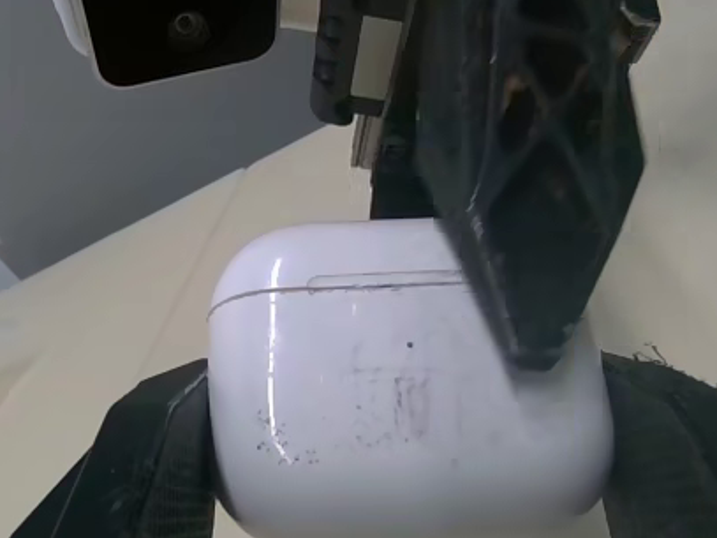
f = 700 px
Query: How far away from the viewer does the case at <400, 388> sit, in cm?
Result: Measured from the camera, the case at <400, 388> is 8.0 cm away.
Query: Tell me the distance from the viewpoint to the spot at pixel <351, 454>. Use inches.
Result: The spot at pixel <351, 454> has a depth from the camera of 3.0 in.
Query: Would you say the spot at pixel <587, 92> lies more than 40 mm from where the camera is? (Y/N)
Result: Y.
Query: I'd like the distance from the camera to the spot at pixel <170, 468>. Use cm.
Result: From the lens, the spot at pixel <170, 468> is about 7.1 cm away.
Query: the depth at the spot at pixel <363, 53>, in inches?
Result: Relative to the camera, the spot at pixel <363, 53> sits at a depth of 5.0 in.
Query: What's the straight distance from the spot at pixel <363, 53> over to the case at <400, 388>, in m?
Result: distance from the spot at pixel <363, 53> to the case at <400, 388> is roughly 0.070 m
